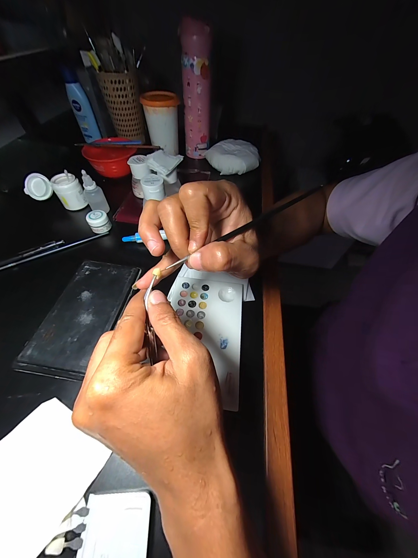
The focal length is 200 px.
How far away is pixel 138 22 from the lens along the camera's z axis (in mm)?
707

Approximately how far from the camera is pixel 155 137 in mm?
445

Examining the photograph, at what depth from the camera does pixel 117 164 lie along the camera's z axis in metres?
0.418

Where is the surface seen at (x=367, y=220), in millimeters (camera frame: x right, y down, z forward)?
(217, -80, 277)

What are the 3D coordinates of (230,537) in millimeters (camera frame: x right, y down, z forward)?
(11, 130, 102)

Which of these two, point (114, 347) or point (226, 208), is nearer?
point (114, 347)

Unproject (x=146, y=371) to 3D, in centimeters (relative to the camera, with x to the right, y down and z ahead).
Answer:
(-3.8, 5.6, 12.3)

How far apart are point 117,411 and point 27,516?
0.505ft

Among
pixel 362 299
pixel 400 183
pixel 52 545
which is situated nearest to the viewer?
pixel 52 545

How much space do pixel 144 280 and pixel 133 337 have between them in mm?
60

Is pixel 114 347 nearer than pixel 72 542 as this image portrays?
Yes

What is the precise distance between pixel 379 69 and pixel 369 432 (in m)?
0.899

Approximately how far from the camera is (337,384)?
338 mm

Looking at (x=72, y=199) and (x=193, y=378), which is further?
(x=72, y=199)

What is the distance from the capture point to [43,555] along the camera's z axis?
14.4 centimetres

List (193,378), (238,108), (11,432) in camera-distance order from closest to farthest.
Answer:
(193,378) < (11,432) < (238,108)

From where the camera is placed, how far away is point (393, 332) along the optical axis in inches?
9.41

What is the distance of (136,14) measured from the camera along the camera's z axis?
2.244 feet

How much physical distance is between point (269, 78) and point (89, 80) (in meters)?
0.431

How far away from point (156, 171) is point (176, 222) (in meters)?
0.239

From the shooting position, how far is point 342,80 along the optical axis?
1.883 feet

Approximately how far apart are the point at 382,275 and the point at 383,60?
710 mm

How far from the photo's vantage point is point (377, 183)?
0.269 metres
